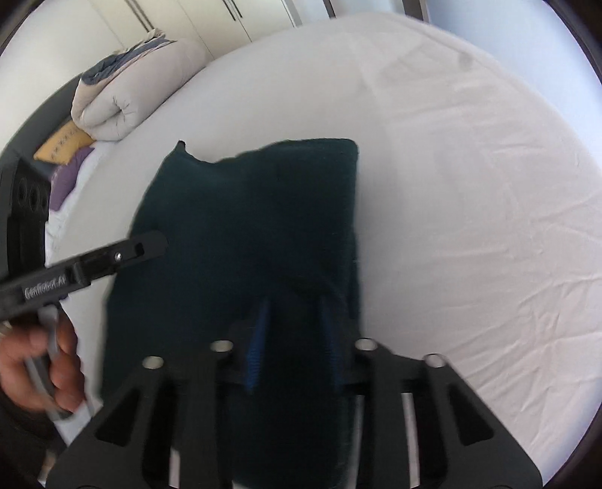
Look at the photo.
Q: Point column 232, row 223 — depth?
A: 15.8cm
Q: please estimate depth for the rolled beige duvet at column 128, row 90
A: 62.7cm
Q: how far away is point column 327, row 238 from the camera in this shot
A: 12.9cm
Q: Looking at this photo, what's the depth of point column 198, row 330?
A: 14.0cm
